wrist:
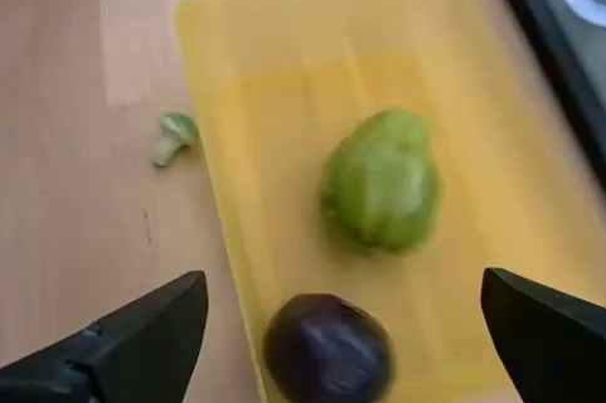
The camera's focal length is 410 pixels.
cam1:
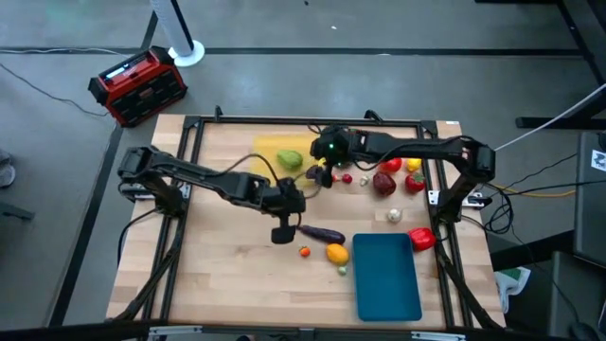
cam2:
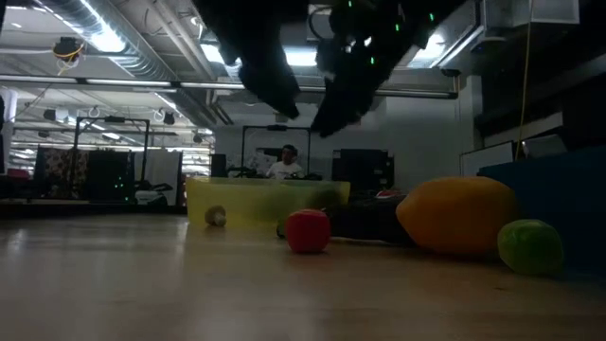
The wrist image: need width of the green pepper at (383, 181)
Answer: 6.9 centimetres
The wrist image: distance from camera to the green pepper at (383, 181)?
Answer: 23.0 centimetres
